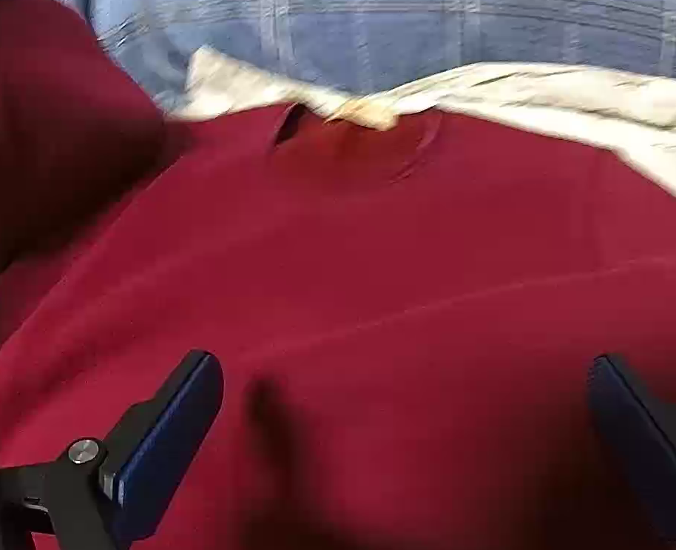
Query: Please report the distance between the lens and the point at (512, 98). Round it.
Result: 27 cm
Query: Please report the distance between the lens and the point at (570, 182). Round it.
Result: 20 cm
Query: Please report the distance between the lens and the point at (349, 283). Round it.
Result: 17 cm
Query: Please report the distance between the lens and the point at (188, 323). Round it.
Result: 17 cm
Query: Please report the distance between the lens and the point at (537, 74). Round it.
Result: 26 cm
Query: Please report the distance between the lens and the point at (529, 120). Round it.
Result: 26 cm
